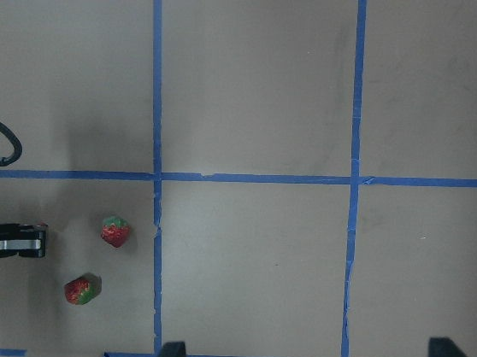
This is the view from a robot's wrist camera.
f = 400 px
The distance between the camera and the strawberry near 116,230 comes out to 0.470 m.
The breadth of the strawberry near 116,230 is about 0.030 m.
